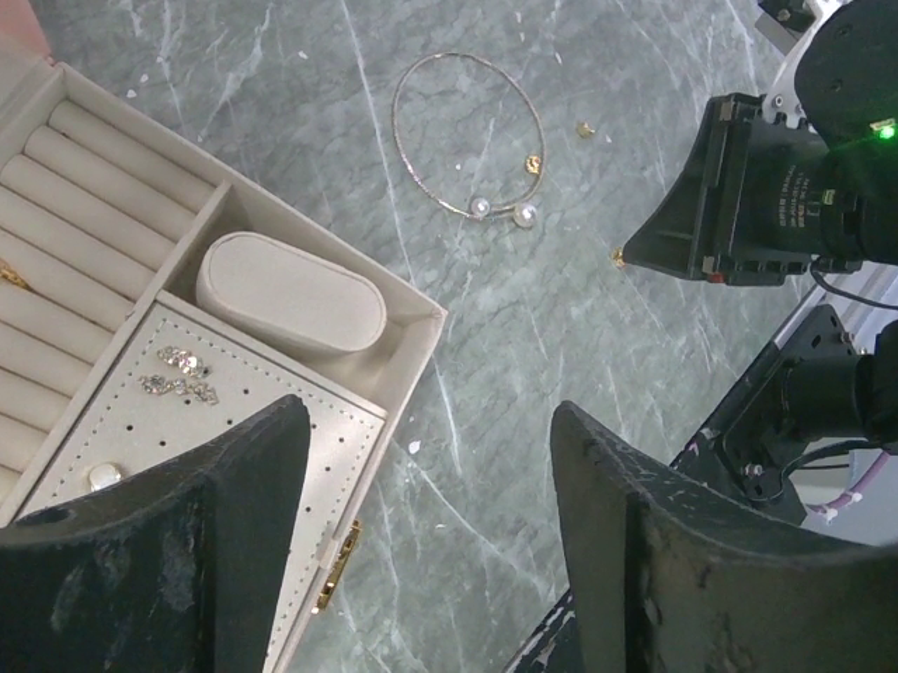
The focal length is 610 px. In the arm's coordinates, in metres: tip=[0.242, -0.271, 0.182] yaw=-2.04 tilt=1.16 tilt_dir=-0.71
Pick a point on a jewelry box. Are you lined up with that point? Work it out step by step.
Jewelry box: pixel (55, 372)
Spot straight below the gripper: (271, 436)
Offset right in the image ≈ -0.088 m
Offset up in the image ≈ 0.016 m
Image right, in the arm's axes = (cos(yaw), sin(yaw)) = (cos(-2.04), sin(-2.04)) = (-0.452, -0.892)
Image up, in the arm's axes = (-sin(yaw), cos(yaw)) = (0.892, -0.452)
Move = offset right * image right + offset up * image up = -0.088 * (-0.452, -0.892) + 0.016 * (0.892, -0.452) = (0.054, 0.071) m
New position = tip + move = (0.242, -0.271) + (0.054, 0.071) = (0.296, -0.200) m
Distance to move = sqrt(0.054^2 + 0.071^2) = 0.089 m
Lined up (within 0.02 m)? 0.089 >= 0.02, so no
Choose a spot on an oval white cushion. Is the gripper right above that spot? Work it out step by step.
Oval white cushion: pixel (274, 290)
Spot straight below the gripper: (271, 436)
Offset right in the image ≈ -0.021 m
Offset up in the image ≈ 0.050 m
Image right, in the arm's axes = (cos(yaw), sin(yaw)) = (cos(-2.04), sin(-2.04)) = (-0.452, -0.892)
Image up, in the arm's axes = (-sin(yaw), cos(yaw)) = (0.892, -0.452)
Move = offset right * image right + offset up * image up = -0.021 * (-0.452, -0.892) + 0.050 * (0.892, -0.452) = (0.054, -0.004) m
New position = tip + move = (0.242, -0.271) + (0.054, -0.004) = (0.296, -0.275) m
Distance to move = sqrt(0.054^2 + (-0.004)^2) = 0.054 m
Lined up (within 0.02 m)? 0.054 >= 0.02, so no
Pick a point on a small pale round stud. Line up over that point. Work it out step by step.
Small pale round stud: pixel (526, 211)
Spot straight below the gripper: (271, 436)
Offset right in the image ≈ 0.146 m
Offset up in the image ≈ 0.146 m
Image right, in the arm's axes = (cos(yaw), sin(yaw)) = (cos(-2.04), sin(-2.04)) = (-0.452, -0.892)
Image up, in the arm's axes = (-sin(yaw), cos(yaw)) = (0.892, -0.452)
Move = offset right * image right + offset up * image up = 0.146 * (-0.452, -0.892) + 0.146 * (0.892, -0.452) = (0.064, -0.196) m
New position = tip + move = (0.242, -0.271) + (0.064, -0.196) = (0.306, -0.467) m
Distance to move = sqrt(0.064^2 + (-0.196)^2) = 0.206 m
Lined up before the move (within 0.02 m)? 0.206 >= 0.02, so no
